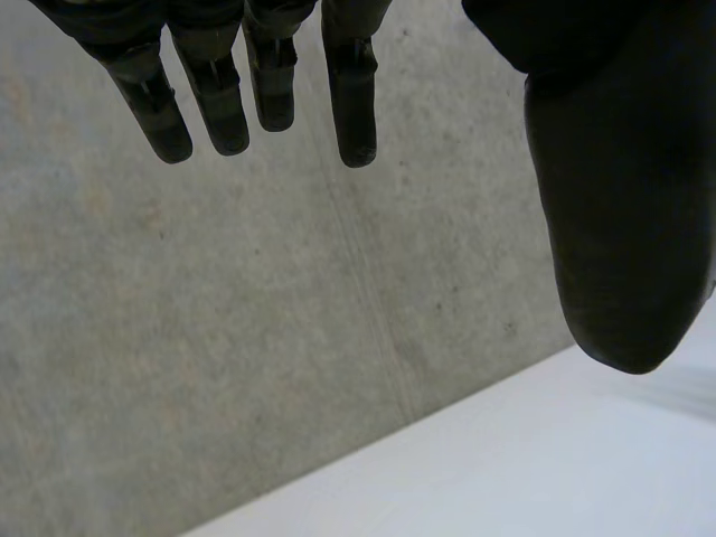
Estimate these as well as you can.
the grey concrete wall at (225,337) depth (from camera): 588mm
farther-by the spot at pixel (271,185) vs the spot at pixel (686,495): 222mm
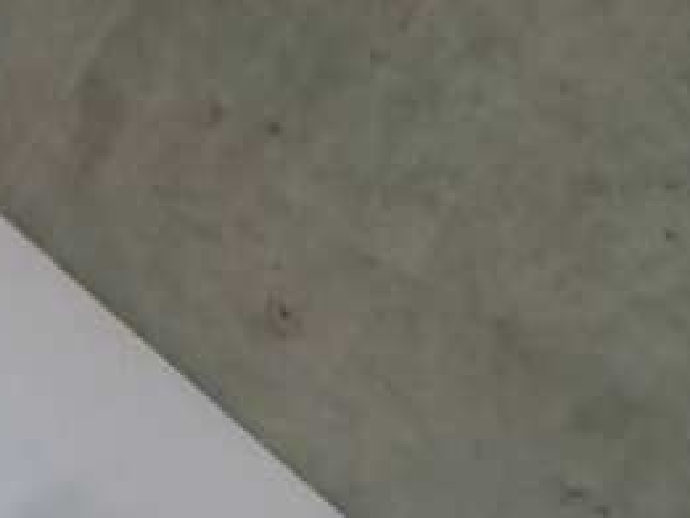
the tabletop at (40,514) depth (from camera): 516mm
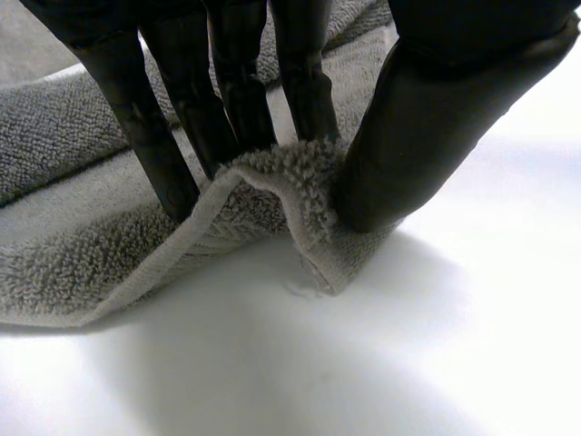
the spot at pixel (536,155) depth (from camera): 263mm
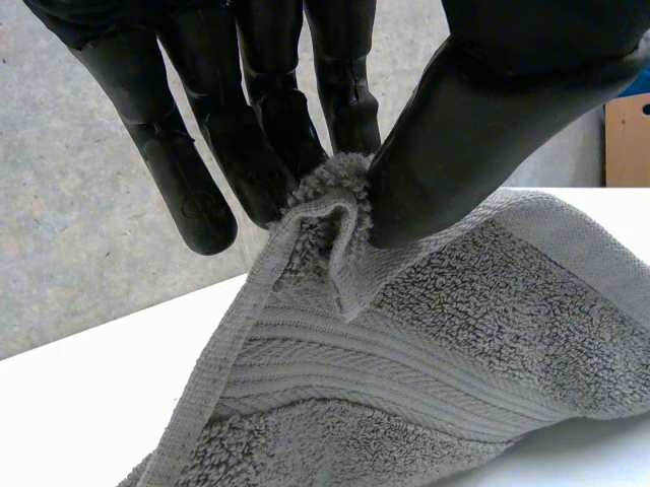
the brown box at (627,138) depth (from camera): 1247mm
